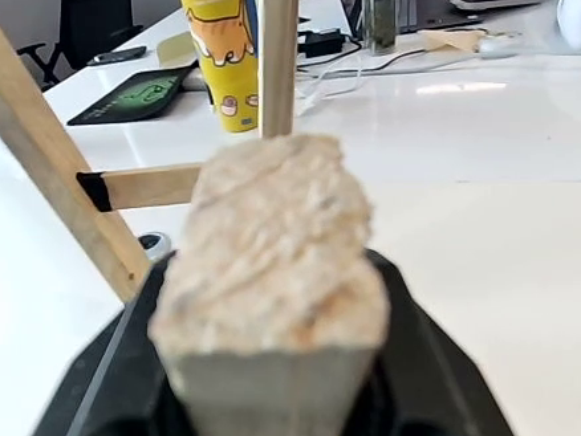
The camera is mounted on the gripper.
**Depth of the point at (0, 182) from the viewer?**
The point at (0, 182) appears at a camera distance of 61.8 cm.

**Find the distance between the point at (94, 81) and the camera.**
In camera coordinates, the point at (94, 81) has a depth of 99.6 cm.

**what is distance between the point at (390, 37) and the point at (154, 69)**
The distance from the point at (390, 37) to the point at (154, 69) is 56.0 cm.

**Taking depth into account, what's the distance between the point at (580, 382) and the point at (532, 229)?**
From the point at (580, 382) to the point at (532, 229) it is 14.1 cm.

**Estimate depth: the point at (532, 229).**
The depth of the point at (532, 229) is 35.5 cm.

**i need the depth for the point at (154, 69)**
The distance between the camera and the point at (154, 69) comes out to 98.5 cm.

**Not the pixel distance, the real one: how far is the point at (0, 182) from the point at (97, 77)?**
Going straight from the point at (0, 182) to the point at (97, 77) covers 50.9 cm.

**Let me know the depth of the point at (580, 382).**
Measured from the camera, the point at (580, 382) is 24.9 cm away.

